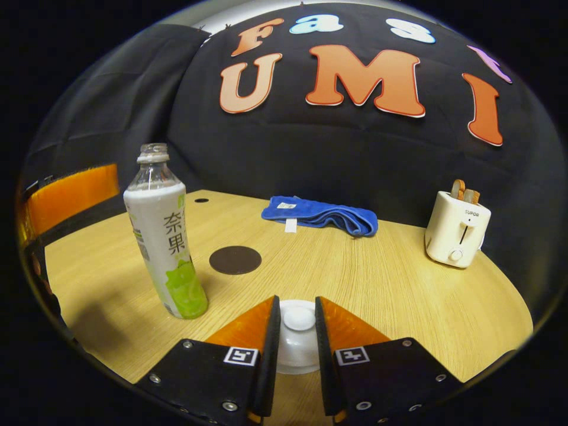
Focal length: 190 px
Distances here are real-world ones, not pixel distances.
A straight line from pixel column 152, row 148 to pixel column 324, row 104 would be 19.2 inches long.
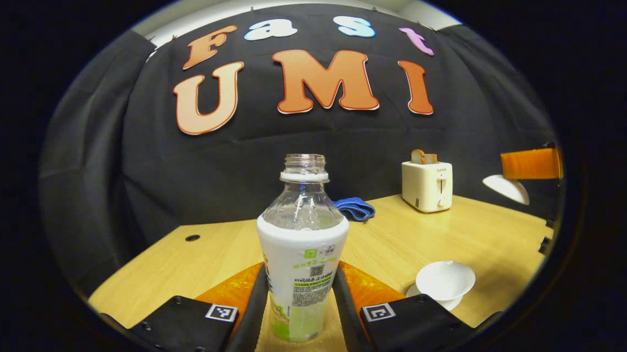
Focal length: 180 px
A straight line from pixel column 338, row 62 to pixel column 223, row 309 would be 29.1 inches long.
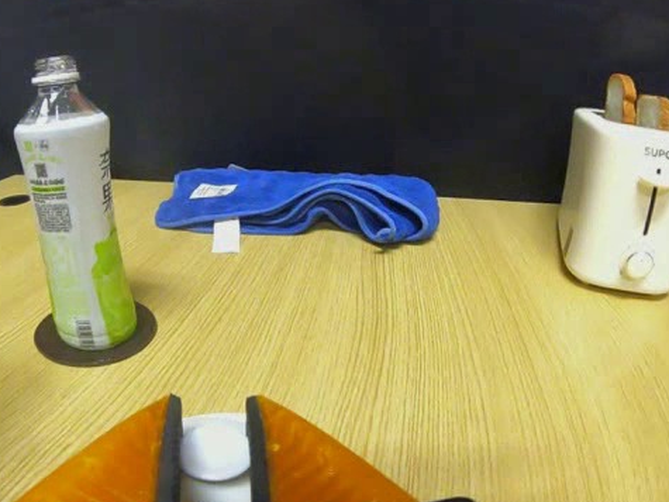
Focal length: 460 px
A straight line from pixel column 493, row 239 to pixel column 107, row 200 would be 14.2 inches long.
